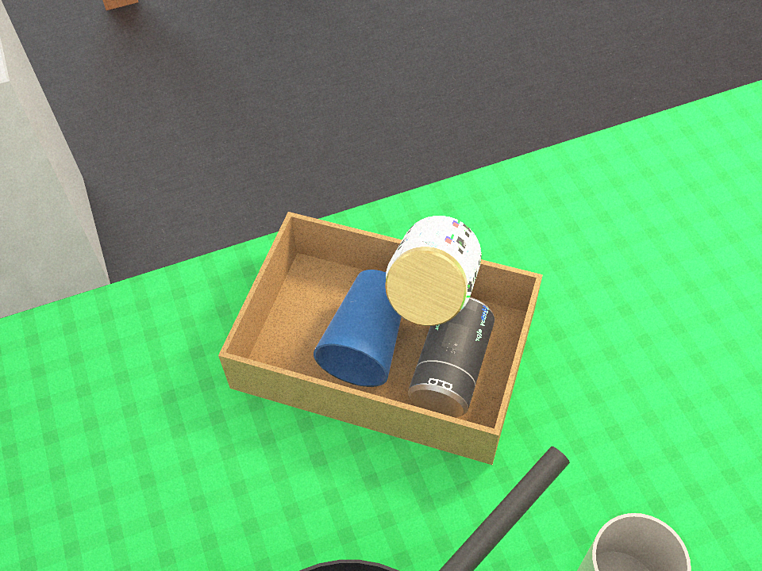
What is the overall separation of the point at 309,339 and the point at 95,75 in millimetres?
1879

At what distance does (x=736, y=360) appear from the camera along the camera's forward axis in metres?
0.996

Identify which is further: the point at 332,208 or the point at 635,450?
the point at 332,208

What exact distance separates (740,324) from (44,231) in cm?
149.8

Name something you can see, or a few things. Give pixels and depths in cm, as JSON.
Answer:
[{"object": "cup", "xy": [362, 333], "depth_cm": 92.9}]

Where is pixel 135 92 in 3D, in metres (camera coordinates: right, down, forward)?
(-0.707, -0.556, 2.562)

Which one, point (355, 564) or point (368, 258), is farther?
point (368, 258)

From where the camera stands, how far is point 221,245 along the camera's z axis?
7.382 ft

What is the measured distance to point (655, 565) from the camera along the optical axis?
848 millimetres

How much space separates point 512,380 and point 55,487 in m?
0.489

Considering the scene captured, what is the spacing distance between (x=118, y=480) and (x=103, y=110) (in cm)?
181.2

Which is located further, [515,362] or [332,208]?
[332,208]

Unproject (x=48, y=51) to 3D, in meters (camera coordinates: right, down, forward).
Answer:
(-0.997, -0.700, 2.665)

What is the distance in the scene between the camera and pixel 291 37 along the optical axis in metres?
2.676

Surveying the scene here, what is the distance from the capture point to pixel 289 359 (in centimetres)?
100.6

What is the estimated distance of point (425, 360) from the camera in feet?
3.073

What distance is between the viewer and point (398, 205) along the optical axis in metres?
1.130

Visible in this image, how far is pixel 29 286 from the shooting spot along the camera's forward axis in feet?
6.841
